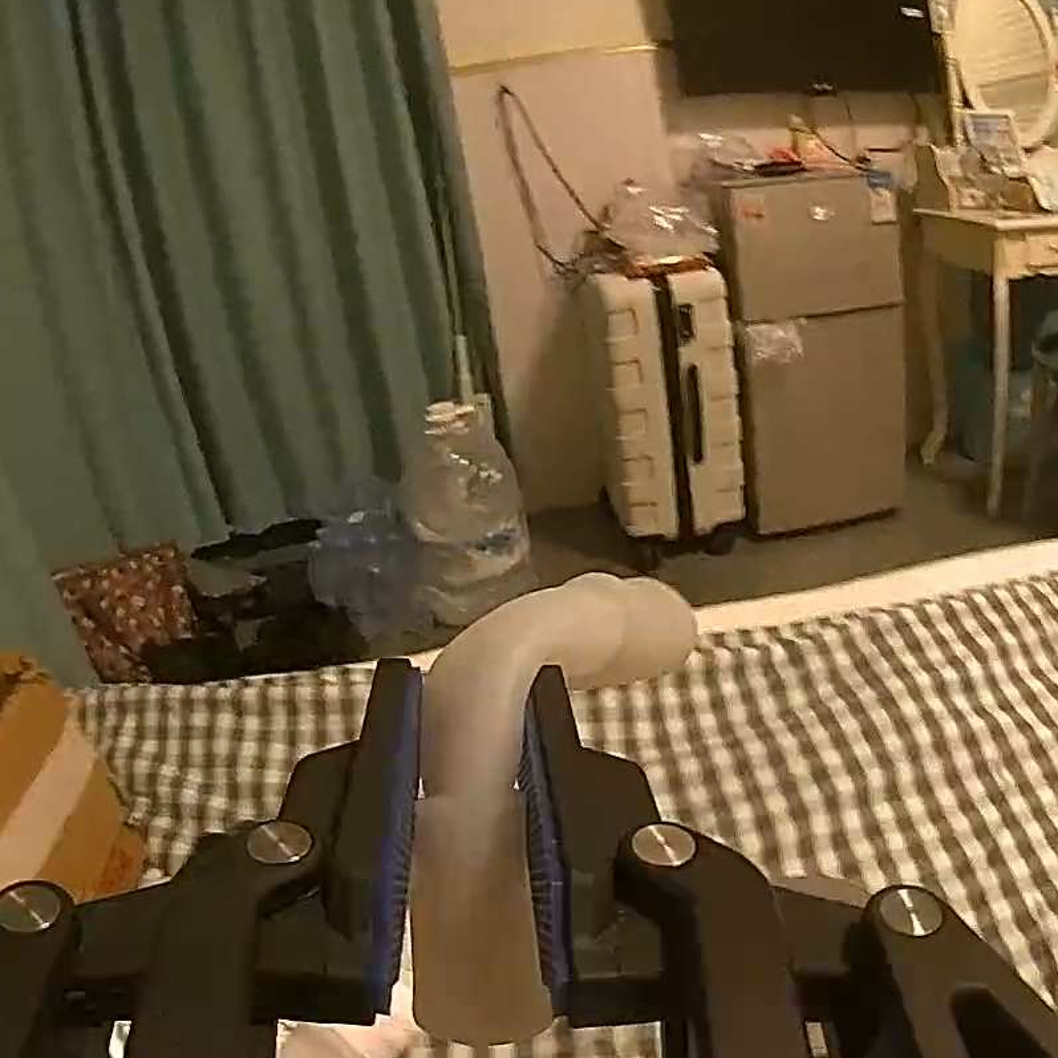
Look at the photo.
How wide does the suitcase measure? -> About 0.29 m
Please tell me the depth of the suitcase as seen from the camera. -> About 1.59 m
